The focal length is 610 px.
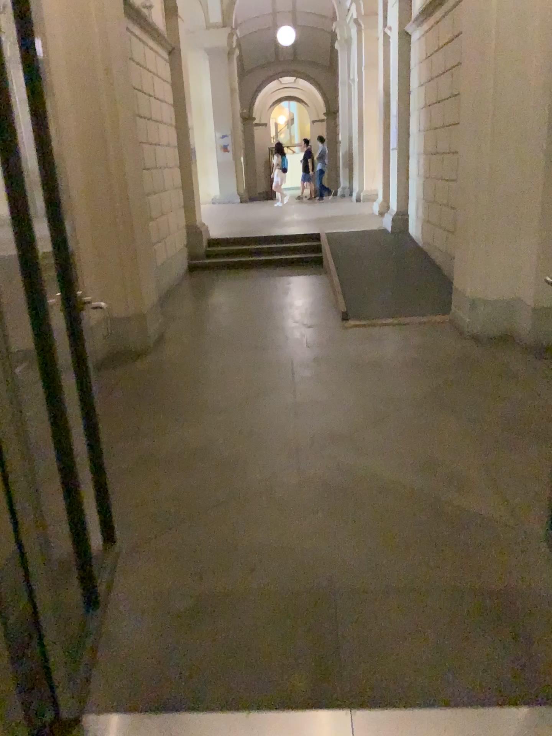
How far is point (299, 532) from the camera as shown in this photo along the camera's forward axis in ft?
8.30

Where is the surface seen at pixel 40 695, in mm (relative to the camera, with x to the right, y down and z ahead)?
(-656, 939, 1710)

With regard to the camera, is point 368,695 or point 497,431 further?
point 497,431

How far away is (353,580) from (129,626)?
80 cm

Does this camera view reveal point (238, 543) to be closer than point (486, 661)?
No

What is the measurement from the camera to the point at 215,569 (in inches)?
91.0

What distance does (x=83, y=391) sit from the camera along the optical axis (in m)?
2.09

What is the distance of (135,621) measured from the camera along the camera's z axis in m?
2.09

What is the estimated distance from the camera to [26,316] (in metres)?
1.57

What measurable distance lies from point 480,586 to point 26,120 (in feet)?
6.81

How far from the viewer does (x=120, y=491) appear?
9.59ft

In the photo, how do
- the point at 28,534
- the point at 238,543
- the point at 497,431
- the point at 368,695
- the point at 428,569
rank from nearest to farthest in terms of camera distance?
the point at 28,534, the point at 368,695, the point at 428,569, the point at 238,543, the point at 497,431

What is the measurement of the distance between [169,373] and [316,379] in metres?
1.10

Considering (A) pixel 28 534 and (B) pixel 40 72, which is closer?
(A) pixel 28 534

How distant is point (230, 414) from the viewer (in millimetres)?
3797

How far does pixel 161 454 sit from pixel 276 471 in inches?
26.5

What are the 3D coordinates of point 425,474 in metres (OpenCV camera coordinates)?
(0.72, 0.55, 2.92)

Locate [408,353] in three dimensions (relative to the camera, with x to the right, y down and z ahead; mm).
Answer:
(1013, -48, 4641)

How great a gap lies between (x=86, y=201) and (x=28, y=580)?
12.2 ft

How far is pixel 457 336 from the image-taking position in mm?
4961

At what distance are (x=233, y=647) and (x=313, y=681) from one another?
0.95 feet

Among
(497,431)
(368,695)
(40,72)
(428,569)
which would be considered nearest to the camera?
(368,695)

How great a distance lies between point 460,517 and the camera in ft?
8.38
